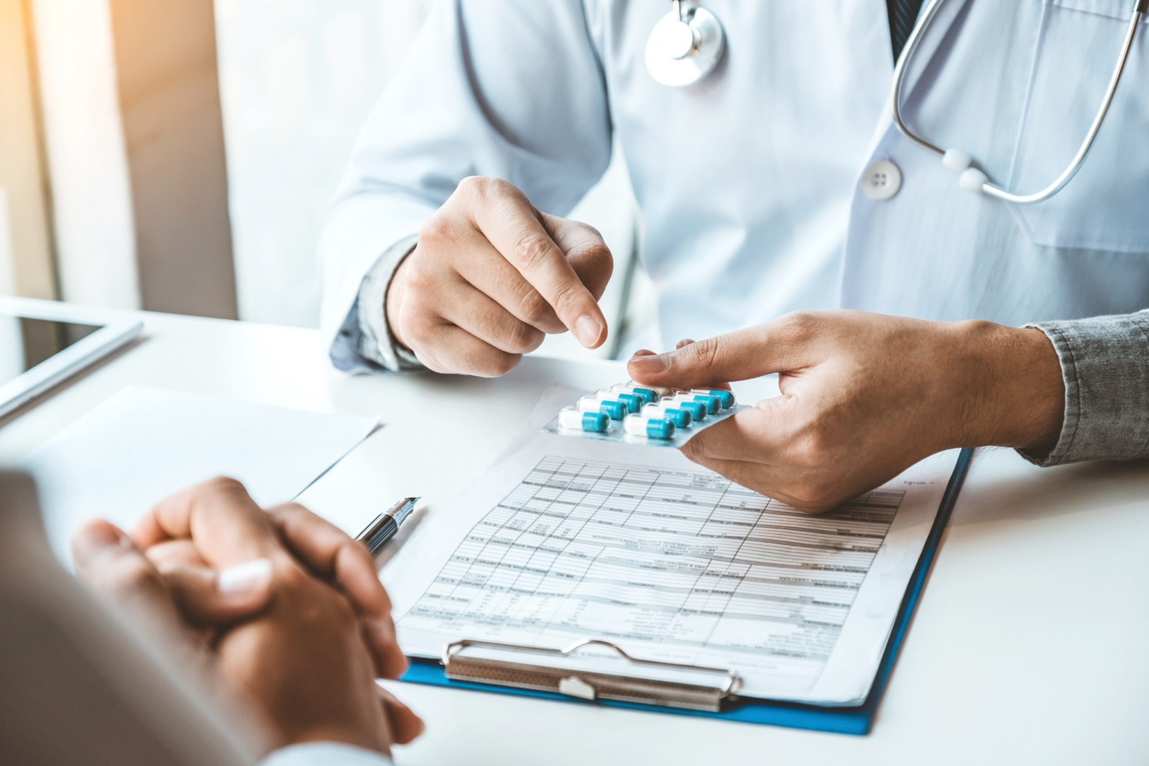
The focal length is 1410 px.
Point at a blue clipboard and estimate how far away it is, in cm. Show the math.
Position in the image: (769, 706)
Edge pixels: (401, 679), (911, 619)
Apparent span = sqrt((911 - 401)^2 + (679 - 619)^2) = 514 px
Physical span ≈ 20.3 cm
Depth = focal length * physical span / apparent span = 1410 * 20.3 / 514 = 55.7 cm
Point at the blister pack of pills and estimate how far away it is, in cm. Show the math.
Position in the image: (643, 416)
Edge pixels: (542, 427), (745, 406)
Apparent span = sqrt((745 - 542)^2 + (427 - 406)^2) = 204 px
Physical span ≈ 9.5 cm
Depth = focal length * physical span / apparent span = 1410 * 9.5 / 204 = 65.7 cm
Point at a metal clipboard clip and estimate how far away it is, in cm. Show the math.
Position in the image: (585, 678)
Edge pixels: (442, 659), (737, 691)
Apparent span = sqrt((737 - 442)^2 + (691 - 659)^2) = 297 px
Physical span ≈ 11.7 cm
Depth = focal length * physical span / apparent span = 1410 * 11.7 / 297 = 55.5 cm
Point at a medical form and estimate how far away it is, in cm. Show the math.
Position in the image: (670, 567)
Edge pixels: (403, 553), (909, 576)
Apparent span = sqrt((909 - 403)^2 + (576 - 553)^2) = 507 px
Physical span ≈ 23.0 cm
Depth = focal length * physical span / apparent span = 1410 * 23.0 / 507 = 64.0 cm
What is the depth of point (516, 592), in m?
0.623
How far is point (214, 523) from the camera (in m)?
0.528
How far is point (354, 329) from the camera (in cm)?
88.4
